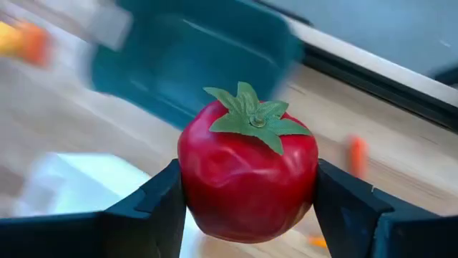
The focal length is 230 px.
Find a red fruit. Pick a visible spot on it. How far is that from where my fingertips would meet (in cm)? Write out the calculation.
Where the fingertips would meet: pixel (255, 169), depth ≈ 10.9 cm
Red fruit: pixel (248, 185), depth ≈ 8.1 cm
Ahead = object depth - fingertip depth = 8.1 - 10.9 = -2.8 cm
Right of the fingertips ≈ -0.5 cm
Down from the fingertips ≈ 0.1 cm
Straight-line distance = sqrt(ahead^2 + right^2 + down^2) = sqrt((-2.8)^2 + (-0.5)^2 + 0.1^2) = 2.8 cm
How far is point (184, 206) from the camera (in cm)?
8.9
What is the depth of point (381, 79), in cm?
26.1
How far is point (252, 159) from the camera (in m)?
0.083
